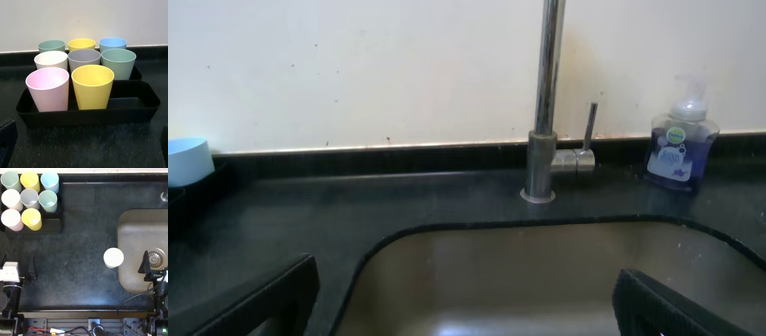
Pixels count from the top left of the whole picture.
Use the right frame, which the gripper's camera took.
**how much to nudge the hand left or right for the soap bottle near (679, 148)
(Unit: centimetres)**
right by 27.6 centimetres

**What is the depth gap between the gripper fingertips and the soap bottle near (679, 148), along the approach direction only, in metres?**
0.298 metres

